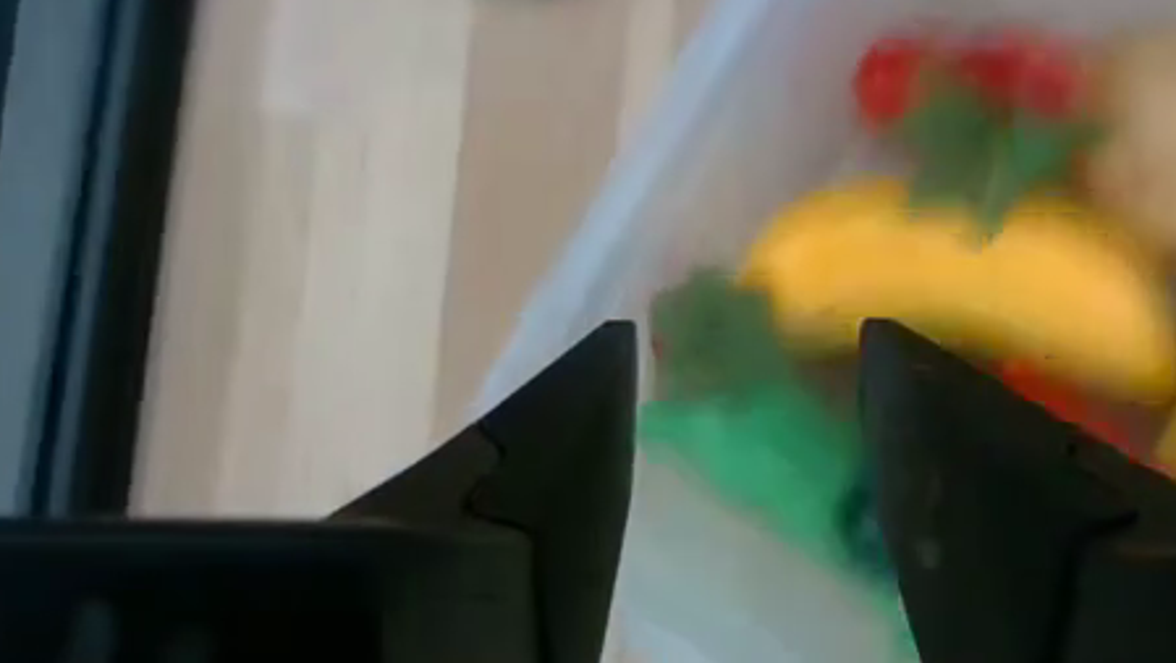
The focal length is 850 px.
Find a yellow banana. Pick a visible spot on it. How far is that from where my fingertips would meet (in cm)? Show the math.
Where the fingertips would meet: pixel (754, 359), depth: about 11.0 cm
Yellow banana: pixel (1048, 294), depth: about 15.9 cm
Forward = object depth - fingertip depth = 15.9 - 11.0 = 4.9 cm
Right of the fingertips: about 6.0 cm
Down from the fingertips: about -0.3 cm
Straight-line distance = sqrt(forward^2 + right^2 + down^2) = sqrt(4.9^2 + 6.0^2 + (-0.3)^2) = 7.8 cm
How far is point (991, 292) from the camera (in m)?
0.16
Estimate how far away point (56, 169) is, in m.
0.25
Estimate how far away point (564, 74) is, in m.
0.23
